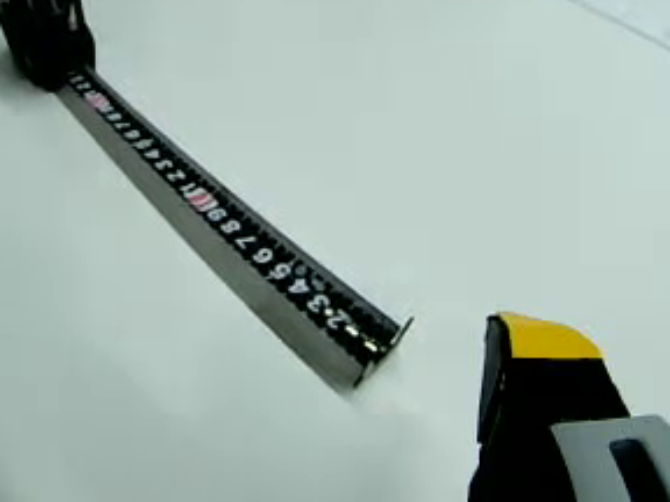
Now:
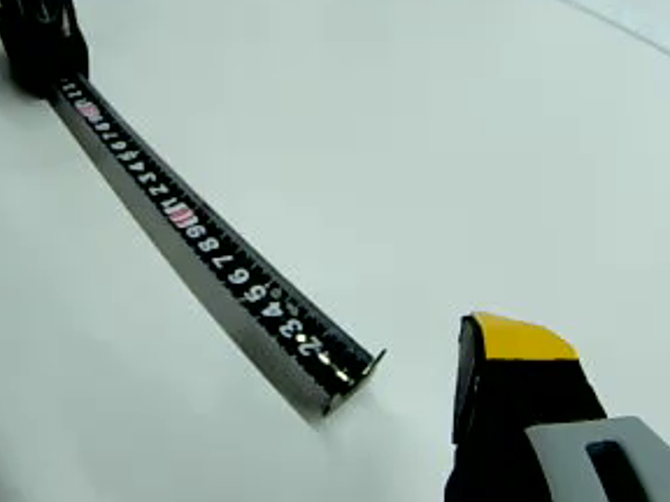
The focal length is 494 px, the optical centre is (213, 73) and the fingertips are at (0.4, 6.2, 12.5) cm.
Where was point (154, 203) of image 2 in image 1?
[173, 188]
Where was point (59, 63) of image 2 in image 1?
[66, 56]
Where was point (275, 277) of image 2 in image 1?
[299, 255]
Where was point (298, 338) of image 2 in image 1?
[326, 312]
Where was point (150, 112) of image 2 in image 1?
[159, 102]
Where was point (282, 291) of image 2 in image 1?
[307, 268]
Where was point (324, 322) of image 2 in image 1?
[350, 295]
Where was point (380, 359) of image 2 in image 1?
[407, 327]
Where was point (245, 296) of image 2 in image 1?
[270, 274]
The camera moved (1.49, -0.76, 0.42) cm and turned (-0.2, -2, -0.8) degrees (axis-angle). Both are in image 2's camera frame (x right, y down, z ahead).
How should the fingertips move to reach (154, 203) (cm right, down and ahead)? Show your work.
Same point in image 1: (173, 188)
Lens distortion: small
Corrected for the turn = (173, 188) rotated by (0.2, 2, 0.8) degrees = (189, 185)
Shift in x = 189 - 154 = 35 px
Pixels from centre = 189 - 213 = -24 px
Depth = (focal length · move right - pixels from centre · move ahead) / shift = (494 · 1.49 - (-24) · 0.42) / 35 = (736.06 - (-10.08)) / 35 = 746.14 / 35 = 21.3 cm
Right of the camera ≈ -2.6 cm
Down from the camera ≈ 5.8 cm
From the fingertips = (right, down, depth) - fingertips = (-2.6, 5.8, 21.3) - (0.4, 6.2, 12.5) = (-3.0, -0.4, 8.8) cm
Between the fingers? no
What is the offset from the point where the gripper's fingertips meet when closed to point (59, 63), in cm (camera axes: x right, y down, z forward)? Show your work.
Same point in image 1: (66, 56)
Lens distortion: small
Corrected for the turn = (66, 56) rotated by (0.2, 2, 0.8) degrees = (85, 53)
Shift in x = 85 - 59 = 26 px
Pixels from centre = 85 - 213 = -128 px
Depth = (focal length · move right - pixels from centre · move ahead) / shift = (494 · 1.49 - (-128) · 0.42) / 26 = (736.06 - (-53.76)) / 26 = 789.82 / 26 = 30.4 cm
Right of the camera ≈ -9.9 cm
Down from the camera ≈ -0.6 cm
From the fingertips = (right, down, depth) - fingertips = (-9.9, -0.6, 30.4) - (0.4, 6.2, 12.5) = (-10.3, -6.8, 17.9) cm
Between the fingers? no
